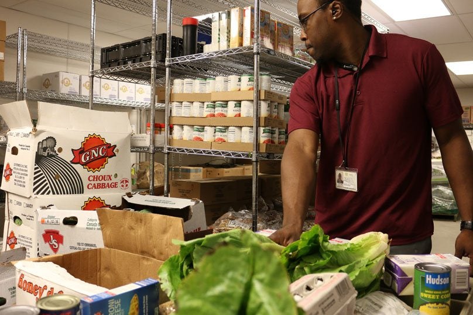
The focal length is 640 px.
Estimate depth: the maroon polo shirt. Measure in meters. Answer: Estimated at 2.08 meters.
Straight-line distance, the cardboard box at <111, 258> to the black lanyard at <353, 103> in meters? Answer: They're about 0.93 meters apart.
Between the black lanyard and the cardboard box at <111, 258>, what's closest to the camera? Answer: Looks like the cardboard box.
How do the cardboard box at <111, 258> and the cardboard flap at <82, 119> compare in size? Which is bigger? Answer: The cardboard box is physically larger.
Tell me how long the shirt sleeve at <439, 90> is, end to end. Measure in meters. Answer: Approximately 0.26 meters.
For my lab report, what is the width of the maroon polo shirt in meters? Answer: Roughly 0.46 meters.
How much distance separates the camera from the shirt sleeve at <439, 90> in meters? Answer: 2.08 meters from the camera.
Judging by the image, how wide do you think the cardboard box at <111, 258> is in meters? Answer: Something like 0.32 meters.
